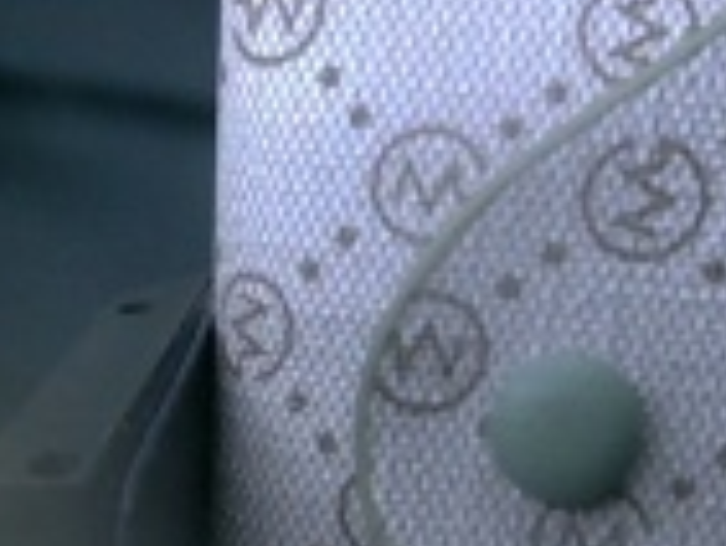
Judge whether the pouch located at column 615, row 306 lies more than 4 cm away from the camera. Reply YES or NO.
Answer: YES
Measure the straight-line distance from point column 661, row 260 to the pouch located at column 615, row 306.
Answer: That's roughly 0.4 cm.
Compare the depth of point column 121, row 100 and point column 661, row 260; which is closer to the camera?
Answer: Point column 661, row 260 is nearer.
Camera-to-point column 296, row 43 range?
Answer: About 7.0 cm.
